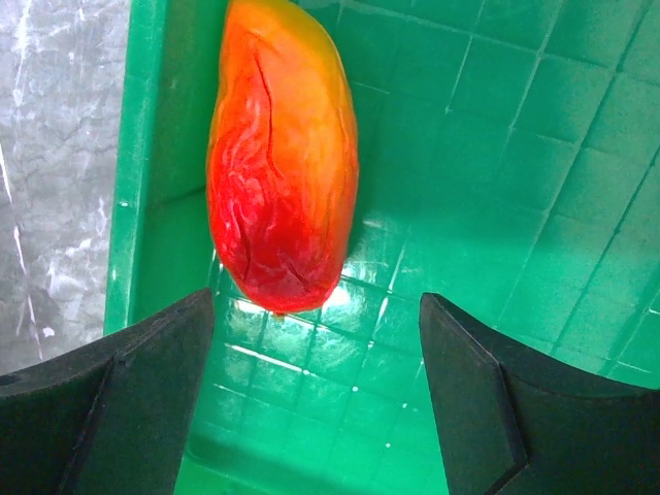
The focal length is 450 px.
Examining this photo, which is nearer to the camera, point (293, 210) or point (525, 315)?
point (293, 210)

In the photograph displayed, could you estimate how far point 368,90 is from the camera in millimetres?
176

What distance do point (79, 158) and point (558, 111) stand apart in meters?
0.212

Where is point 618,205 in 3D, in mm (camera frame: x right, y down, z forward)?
(113, -16, 173)

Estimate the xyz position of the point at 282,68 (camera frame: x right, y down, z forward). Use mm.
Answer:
(-15, -56, 139)

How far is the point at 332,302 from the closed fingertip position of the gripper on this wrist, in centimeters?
6.1

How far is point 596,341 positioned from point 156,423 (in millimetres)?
180

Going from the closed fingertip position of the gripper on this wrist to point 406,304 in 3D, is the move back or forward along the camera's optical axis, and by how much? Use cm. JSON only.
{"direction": "forward", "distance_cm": 5.4}

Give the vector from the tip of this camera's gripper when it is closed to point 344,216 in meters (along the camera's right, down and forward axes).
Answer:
(0.010, -0.029, 0.011)

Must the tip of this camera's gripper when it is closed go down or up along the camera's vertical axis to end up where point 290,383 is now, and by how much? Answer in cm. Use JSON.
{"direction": "down", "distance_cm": 5.1}

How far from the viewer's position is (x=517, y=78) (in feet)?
0.540

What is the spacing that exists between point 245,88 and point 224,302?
0.113 meters

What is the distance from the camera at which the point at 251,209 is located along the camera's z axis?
0.150m

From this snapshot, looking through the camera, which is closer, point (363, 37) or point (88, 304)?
point (363, 37)

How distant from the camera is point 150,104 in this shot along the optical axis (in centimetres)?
13.2

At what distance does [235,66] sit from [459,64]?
83 mm

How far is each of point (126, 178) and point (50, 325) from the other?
0.527 ft

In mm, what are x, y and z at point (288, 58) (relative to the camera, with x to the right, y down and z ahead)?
(-13, -59, 139)

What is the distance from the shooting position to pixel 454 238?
18.9 centimetres

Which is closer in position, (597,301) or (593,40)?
(593,40)

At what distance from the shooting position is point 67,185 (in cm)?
22.1

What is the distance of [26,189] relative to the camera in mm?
226

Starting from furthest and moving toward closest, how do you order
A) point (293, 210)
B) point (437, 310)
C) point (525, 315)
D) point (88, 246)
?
point (88, 246), point (525, 315), point (293, 210), point (437, 310)

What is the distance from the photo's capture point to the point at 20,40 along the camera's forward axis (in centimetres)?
20.1

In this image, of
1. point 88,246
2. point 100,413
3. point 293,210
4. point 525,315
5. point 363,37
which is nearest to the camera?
point 100,413

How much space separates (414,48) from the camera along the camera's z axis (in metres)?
0.168

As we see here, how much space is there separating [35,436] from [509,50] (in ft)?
0.579
